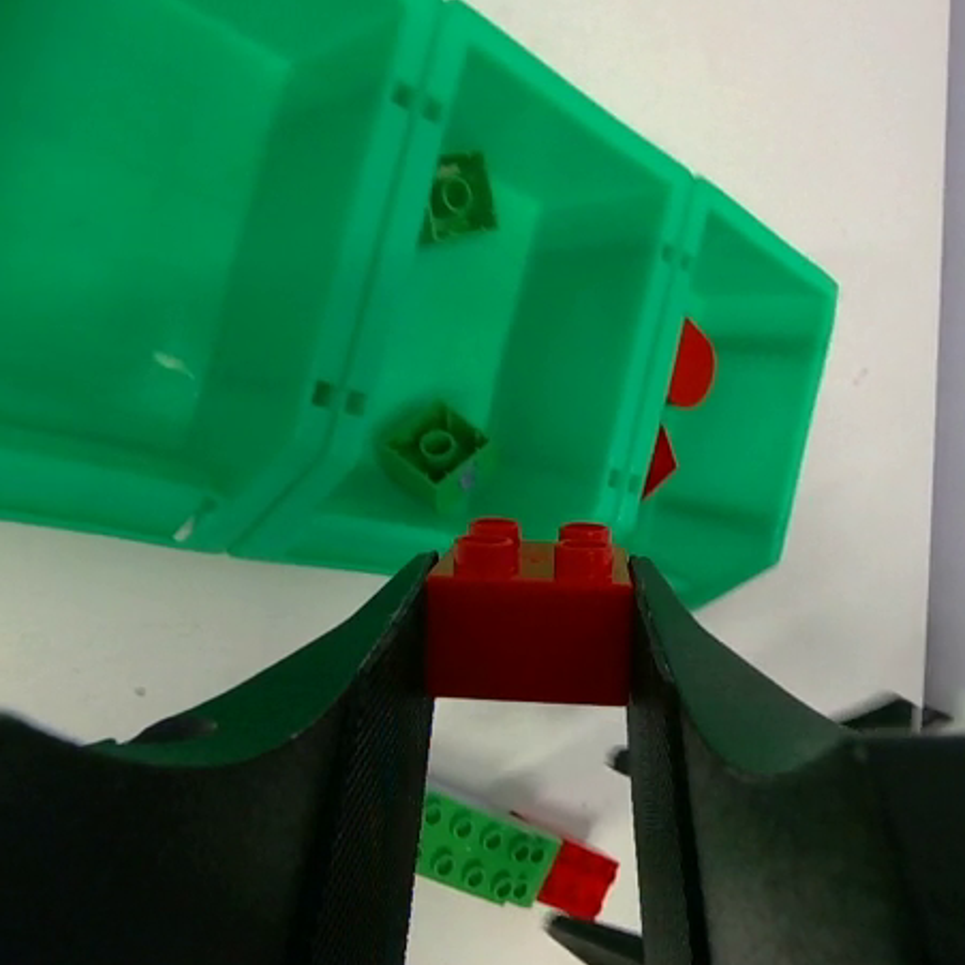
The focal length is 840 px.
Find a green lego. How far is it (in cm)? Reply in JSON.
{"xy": [476, 852], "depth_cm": 35.0}
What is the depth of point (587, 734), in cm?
43.9
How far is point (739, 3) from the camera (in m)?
0.446
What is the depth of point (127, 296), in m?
0.264
